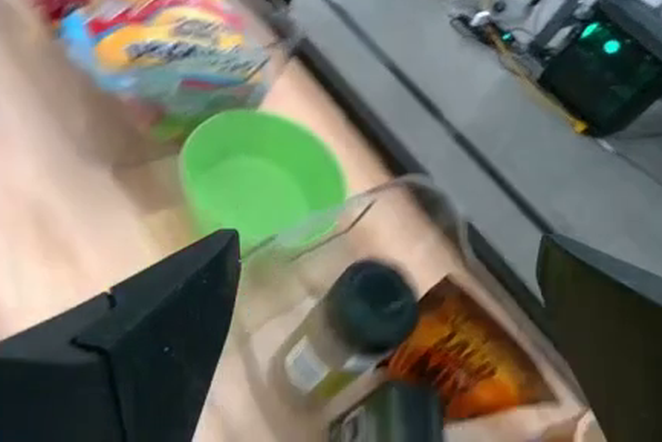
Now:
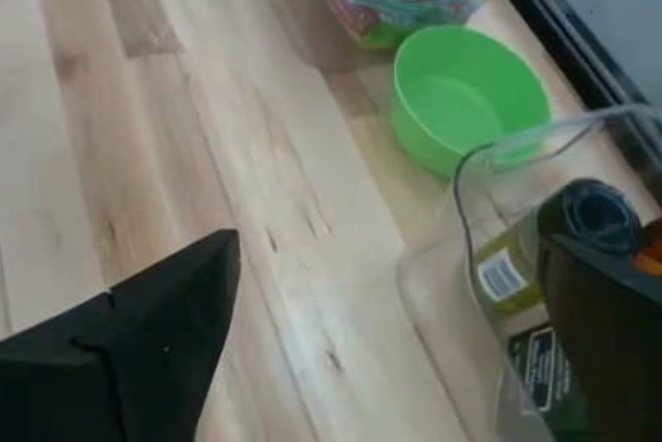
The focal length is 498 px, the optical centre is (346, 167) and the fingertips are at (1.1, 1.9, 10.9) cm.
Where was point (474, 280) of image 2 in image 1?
[286, 372]
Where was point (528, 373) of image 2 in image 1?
out of view
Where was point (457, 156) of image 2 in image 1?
[254, 246]
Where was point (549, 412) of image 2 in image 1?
out of view
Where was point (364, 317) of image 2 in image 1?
out of view
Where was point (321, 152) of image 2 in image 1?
[110, 259]
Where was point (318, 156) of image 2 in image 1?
[106, 265]
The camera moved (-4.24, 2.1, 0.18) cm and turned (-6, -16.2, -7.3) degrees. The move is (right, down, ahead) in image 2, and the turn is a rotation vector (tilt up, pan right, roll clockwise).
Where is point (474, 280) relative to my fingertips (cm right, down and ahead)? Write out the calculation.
Match in image 1: (286, 372)
Lens distortion: small
Corrected for the turn = (286, 372) rotated by (6, 16.2, 7.3) degrees = (406, 313)
Disparity in x = 406 - 474 = -68 px
Pixels from centre = 406 - 346 = 60 px
Depth = (focal length × move right - pixels from centre × move ahead) / disparity = (498 × (-4.24) - 60 × 0.18) / (-68) = (-2111.52 - 10.8) / (-68) = -2122.32 / (-68) = 31.2 cm
Right of the camera = (x - centre x) × depth / focal length = (474 - 346) × 31.2 / 498 = 8.0 cm
Down from the camera = (y - centre y) × depth / focal length = (280 - 167) × 31.2 / 498 = 7.1 cm
Offset = (right, down, depth) - fingertips = (8.0, 7.1, 31.2) - (1.1, 1.9, 10.9) = (6.9, 5.2, 20.3) cm
Would the fingertips close on that exact spot? no
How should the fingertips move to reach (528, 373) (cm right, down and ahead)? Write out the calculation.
Match in image 1: out of view, so can't triangulate
Estimated depth ≈ 26.7 cm
Right of the camera ≈ 9.9 cm
Down from the camera ≈ 11.1 cm
Offset = (right, down, depth) - fingertips = (9.9, 11.1, 26.7) - (1.1, 1.9, 10.9) = (8.8, 9.2, 15.8) cm
Would the fingertips close on that exact spot? no
